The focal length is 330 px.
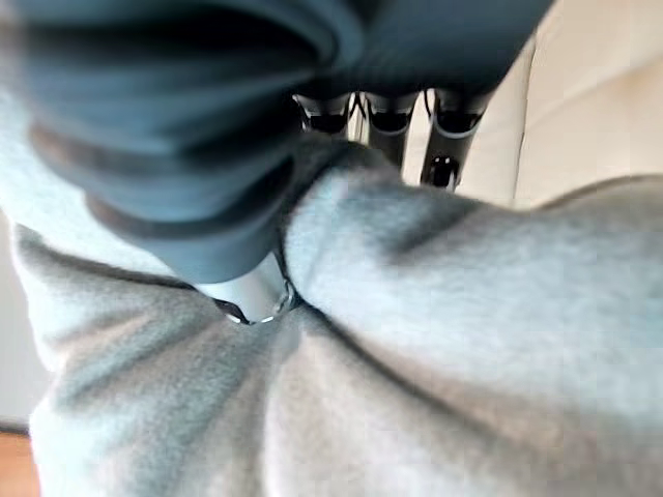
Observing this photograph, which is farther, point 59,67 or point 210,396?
point 210,396

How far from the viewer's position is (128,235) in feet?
0.233

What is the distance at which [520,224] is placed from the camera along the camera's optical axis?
2.78 inches

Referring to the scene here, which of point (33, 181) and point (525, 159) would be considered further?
point (525, 159)

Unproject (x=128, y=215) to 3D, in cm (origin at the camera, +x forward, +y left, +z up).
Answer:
(6.8, 3.8, 1.0)

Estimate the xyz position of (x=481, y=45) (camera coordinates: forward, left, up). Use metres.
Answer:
(0.073, -0.036, 0.048)

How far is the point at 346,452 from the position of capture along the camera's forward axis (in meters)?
0.082

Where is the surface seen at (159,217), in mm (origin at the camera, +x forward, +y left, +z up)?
(65, 31, 9)

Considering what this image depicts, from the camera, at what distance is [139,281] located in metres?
0.096

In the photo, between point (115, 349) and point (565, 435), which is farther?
point (115, 349)

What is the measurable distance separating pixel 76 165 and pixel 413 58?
0.237 ft

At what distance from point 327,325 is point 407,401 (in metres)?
0.028

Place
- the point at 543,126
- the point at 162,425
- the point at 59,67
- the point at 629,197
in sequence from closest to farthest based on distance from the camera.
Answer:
the point at 59,67
the point at 629,197
the point at 162,425
the point at 543,126

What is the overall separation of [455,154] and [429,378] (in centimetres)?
9.4

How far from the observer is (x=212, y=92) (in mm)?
49

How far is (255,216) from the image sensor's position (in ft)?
0.229

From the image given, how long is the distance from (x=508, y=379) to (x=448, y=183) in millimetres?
93

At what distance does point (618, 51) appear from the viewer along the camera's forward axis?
42.3 cm

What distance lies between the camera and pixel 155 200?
5.9 centimetres

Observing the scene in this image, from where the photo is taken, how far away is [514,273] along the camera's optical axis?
69mm

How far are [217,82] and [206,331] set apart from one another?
0.071 meters

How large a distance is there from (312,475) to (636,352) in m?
0.075

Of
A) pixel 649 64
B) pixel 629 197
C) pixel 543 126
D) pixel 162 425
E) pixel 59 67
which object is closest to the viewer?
pixel 59 67
